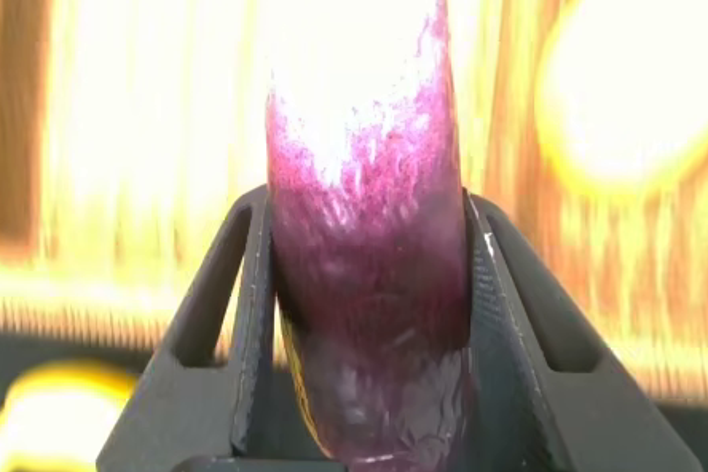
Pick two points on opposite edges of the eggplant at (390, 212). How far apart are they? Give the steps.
Actual size ≈ 4.0 cm
Endpoints: (273, 222), (463, 207)
Size in the image = √((463 - 273)² + (222 - 207)²) = 191 px
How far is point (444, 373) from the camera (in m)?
0.12
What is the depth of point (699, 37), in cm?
17.5
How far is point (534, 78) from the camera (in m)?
0.23
